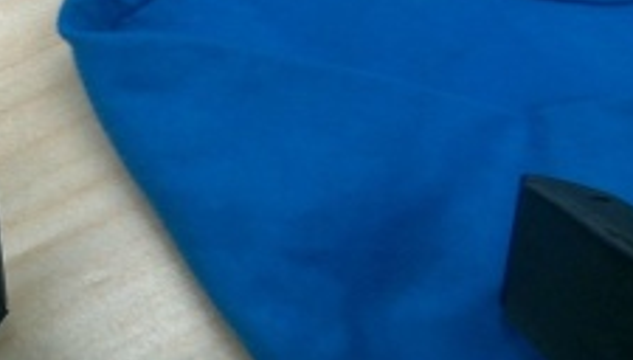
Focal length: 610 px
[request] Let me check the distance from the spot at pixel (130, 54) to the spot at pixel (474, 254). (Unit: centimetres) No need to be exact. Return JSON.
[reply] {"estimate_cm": 7}
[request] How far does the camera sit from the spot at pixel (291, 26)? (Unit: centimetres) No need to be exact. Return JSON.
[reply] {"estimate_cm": 13}
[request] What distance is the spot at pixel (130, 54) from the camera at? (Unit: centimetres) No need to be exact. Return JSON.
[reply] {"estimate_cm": 12}
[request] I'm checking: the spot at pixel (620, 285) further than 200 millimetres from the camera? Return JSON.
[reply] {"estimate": false}
